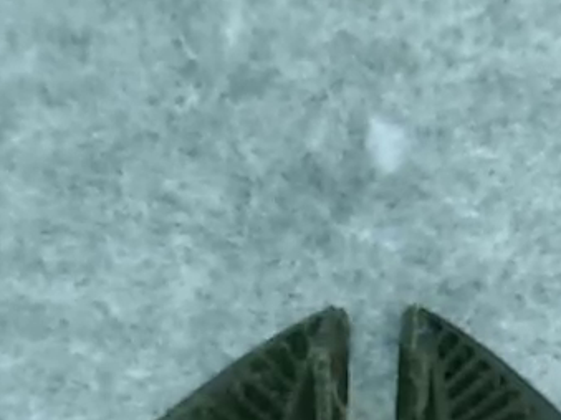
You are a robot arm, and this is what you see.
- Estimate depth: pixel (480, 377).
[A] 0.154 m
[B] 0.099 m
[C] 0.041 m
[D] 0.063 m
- B
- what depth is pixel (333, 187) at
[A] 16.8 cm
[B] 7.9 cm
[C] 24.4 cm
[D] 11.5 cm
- D
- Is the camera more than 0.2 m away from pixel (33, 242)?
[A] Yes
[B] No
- B
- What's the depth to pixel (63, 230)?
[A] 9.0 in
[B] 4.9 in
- B
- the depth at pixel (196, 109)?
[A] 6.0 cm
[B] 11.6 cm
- B
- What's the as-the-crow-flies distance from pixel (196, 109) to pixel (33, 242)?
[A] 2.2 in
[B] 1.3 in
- B
